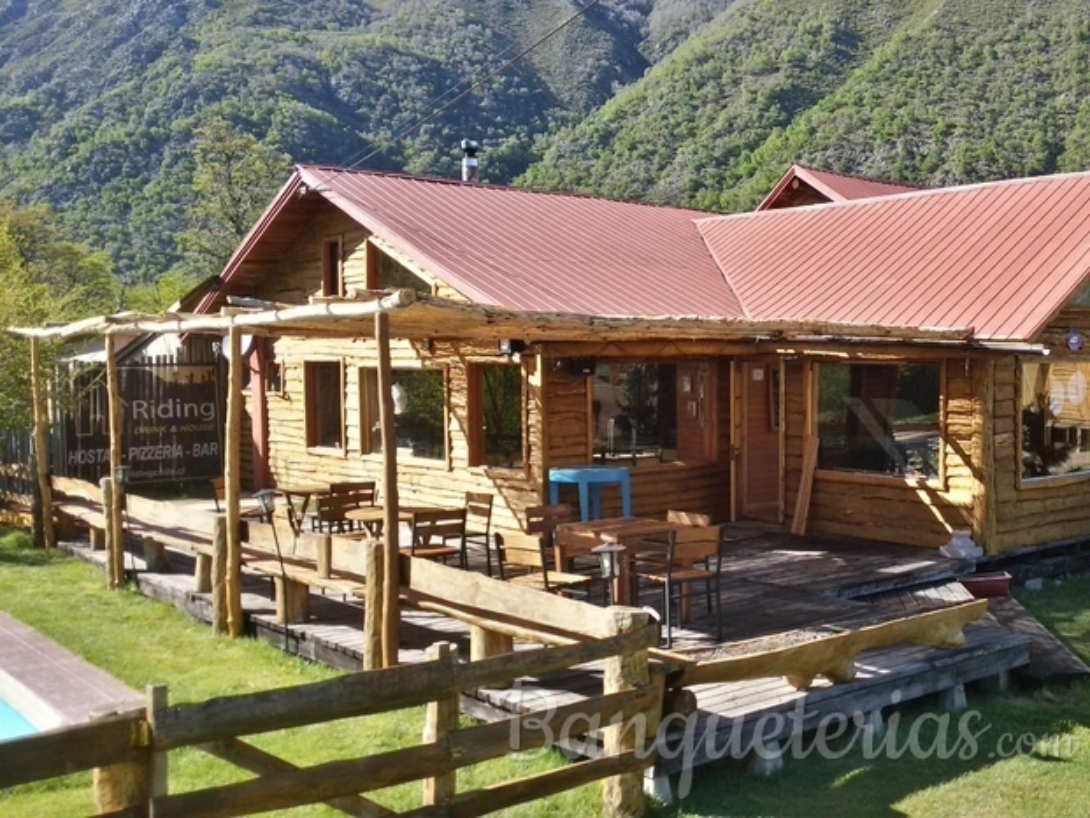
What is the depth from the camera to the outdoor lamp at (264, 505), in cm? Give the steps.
Opposite edges: (264, 489), (264, 522)
Actual span across the line of sight ~ 32.6 cm
Span in the image = 522 - 489 = 33 px
Focal length ~ 1210 px
Distance = focal length * actual span / span in the image = 1210 * 32.6 / 33 = 1195.3 cm
